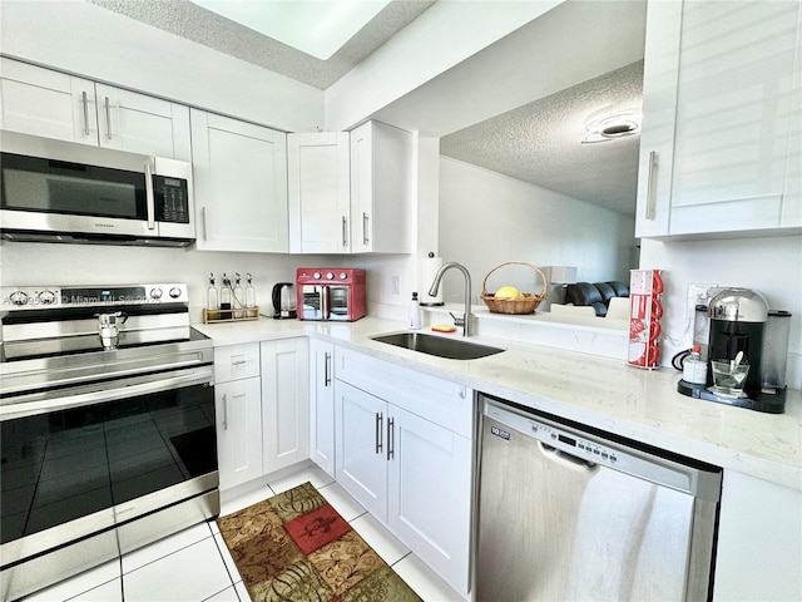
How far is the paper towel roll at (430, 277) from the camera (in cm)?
214.8
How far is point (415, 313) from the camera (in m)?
1.993
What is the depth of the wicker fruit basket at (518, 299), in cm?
176.5
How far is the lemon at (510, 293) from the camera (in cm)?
182.0
